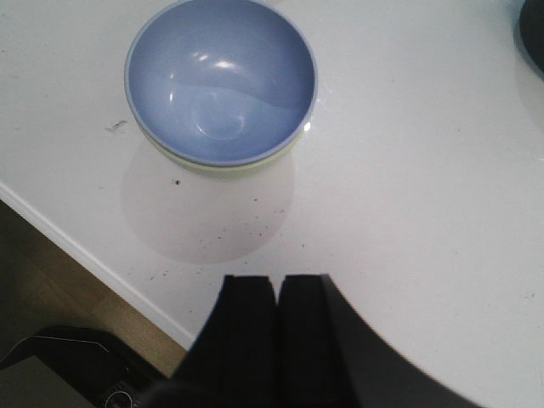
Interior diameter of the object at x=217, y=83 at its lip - 0.13 meters
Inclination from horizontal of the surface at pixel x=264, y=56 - 61°
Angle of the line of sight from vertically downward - 22°
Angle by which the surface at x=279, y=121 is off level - 44°
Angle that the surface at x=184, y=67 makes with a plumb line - 36°
